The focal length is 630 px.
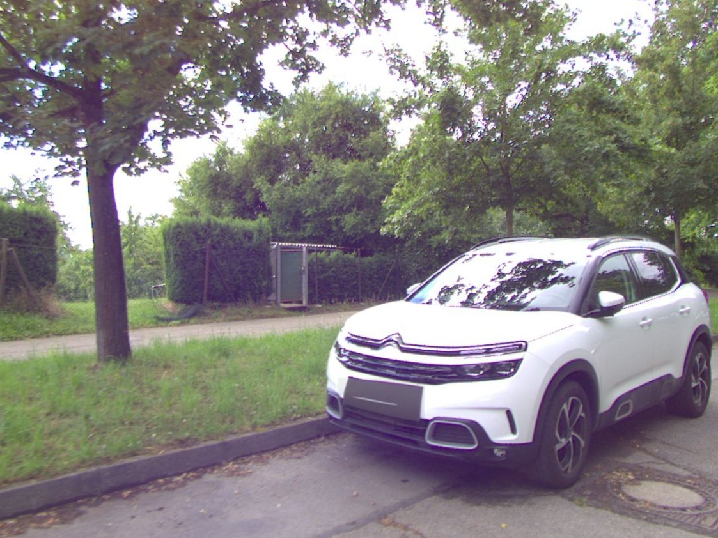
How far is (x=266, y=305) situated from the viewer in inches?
686

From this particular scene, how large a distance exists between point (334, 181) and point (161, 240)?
9.63 metres

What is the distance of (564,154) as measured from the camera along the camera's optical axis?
11.7m

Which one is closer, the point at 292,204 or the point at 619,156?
the point at 619,156

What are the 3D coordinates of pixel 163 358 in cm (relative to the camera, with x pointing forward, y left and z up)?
(673, 214, -95)

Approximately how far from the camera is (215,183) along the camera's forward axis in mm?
25200

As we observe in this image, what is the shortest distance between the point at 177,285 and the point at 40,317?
3.81m

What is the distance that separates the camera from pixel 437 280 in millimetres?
5937

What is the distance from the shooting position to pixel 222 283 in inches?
652

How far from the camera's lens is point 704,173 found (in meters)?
15.5

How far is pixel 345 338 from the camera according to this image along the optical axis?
480cm

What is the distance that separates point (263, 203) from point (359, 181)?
667 centimetres

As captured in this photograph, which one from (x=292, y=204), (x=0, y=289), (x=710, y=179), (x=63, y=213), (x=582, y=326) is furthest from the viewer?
(x=63, y=213)

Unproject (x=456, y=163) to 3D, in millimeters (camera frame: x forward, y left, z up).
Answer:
(13400, -1956, 2079)

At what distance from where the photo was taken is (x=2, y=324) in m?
11.8

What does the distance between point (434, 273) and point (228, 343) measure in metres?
3.10

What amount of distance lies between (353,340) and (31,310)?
10.6m

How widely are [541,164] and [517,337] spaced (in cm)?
846

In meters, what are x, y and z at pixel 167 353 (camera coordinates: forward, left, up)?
(7.05, 2.20, -0.93)

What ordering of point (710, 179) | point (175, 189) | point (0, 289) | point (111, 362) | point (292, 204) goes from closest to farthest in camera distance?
point (111, 362) → point (0, 289) → point (710, 179) → point (292, 204) → point (175, 189)

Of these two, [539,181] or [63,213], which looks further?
[63,213]

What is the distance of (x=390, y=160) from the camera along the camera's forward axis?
1220 centimetres

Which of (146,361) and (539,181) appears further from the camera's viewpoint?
(539,181)
